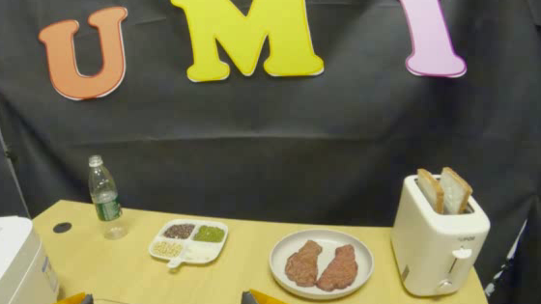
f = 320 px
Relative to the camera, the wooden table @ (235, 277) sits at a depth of 52 cm.
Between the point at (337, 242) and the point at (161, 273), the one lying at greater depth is the point at (337, 242).
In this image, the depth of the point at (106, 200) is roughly 59 cm.
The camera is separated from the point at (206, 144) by 82 cm.
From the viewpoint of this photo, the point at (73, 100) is 79 cm away.
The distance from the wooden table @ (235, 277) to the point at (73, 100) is 75 cm.
